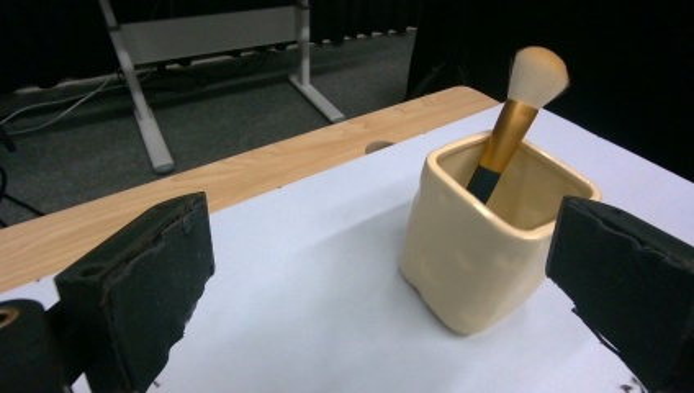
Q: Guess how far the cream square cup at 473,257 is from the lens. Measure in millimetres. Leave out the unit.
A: 200
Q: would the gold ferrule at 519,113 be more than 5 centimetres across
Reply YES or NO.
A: NO
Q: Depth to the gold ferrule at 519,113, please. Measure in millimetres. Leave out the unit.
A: 222
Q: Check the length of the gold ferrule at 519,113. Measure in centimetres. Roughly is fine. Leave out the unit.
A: 4
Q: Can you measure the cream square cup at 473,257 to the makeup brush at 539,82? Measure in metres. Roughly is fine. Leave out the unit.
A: 0.11
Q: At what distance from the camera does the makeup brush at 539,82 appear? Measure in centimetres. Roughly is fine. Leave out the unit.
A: 21
